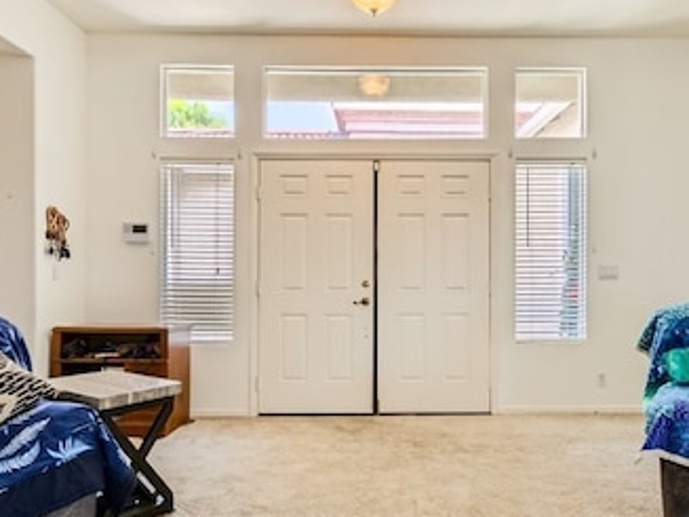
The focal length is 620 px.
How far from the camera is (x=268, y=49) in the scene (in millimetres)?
4839

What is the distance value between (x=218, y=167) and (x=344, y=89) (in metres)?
1.16

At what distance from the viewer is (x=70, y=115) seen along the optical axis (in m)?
4.67

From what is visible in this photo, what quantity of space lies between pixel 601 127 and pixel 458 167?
46.4 inches

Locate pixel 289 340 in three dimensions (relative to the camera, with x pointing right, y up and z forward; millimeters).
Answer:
(-411, -644, 4810)

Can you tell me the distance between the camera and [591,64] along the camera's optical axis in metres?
4.75

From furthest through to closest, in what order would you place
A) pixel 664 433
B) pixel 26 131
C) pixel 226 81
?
pixel 226 81, pixel 26 131, pixel 664 433

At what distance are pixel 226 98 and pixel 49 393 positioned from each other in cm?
291

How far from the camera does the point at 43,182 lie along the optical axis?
4.28 metres

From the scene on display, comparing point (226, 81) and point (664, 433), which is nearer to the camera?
point (664, 433)

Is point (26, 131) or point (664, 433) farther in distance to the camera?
point (26, 131)

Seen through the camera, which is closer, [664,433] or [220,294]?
[664,433]

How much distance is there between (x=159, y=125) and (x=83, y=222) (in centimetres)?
94

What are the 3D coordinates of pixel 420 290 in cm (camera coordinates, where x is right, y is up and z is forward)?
(61, -25, 478)

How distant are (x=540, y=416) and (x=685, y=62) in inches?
118

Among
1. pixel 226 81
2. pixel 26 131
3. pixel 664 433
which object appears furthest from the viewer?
pixel 226 81

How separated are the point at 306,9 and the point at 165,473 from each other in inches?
122

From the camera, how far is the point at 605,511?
2.80m

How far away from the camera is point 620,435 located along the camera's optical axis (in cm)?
403

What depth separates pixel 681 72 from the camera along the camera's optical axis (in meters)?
4.71

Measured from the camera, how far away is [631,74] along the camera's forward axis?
15.5 ft

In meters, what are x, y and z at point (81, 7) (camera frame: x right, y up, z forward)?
(-1.78, 1.71, 4.40)

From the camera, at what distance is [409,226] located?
4.78 metres
